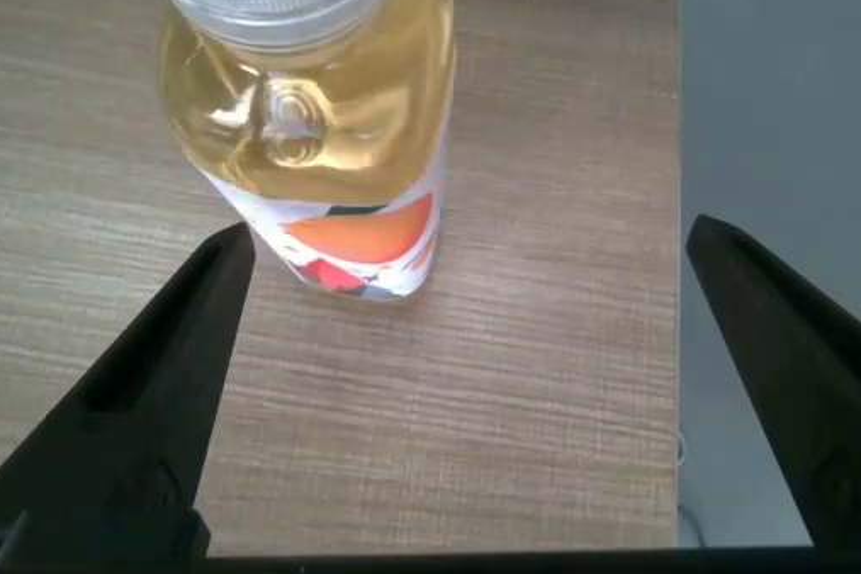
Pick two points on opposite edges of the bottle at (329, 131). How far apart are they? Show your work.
Actual span ≈ 5.8 cm
Opposite edges: (174, 131), (444, 131)
Apparent span = 444 - 174 = 270 px
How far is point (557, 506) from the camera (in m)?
0.221
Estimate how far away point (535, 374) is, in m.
0.236
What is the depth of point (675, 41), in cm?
29.0
